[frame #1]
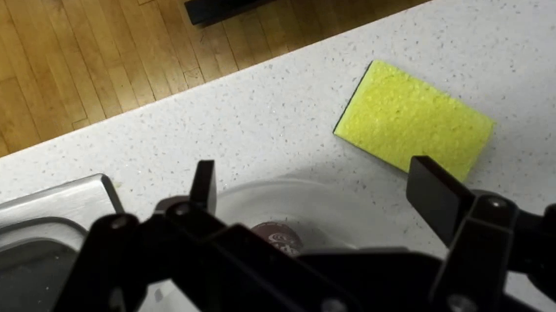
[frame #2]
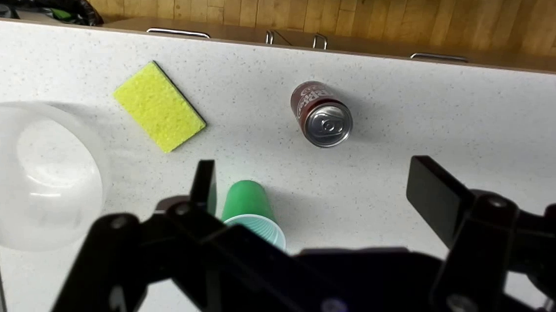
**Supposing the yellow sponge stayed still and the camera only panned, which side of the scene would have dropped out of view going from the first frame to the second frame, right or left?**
left

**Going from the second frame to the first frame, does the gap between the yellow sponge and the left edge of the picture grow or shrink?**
grow

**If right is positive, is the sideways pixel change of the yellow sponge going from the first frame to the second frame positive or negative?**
negative

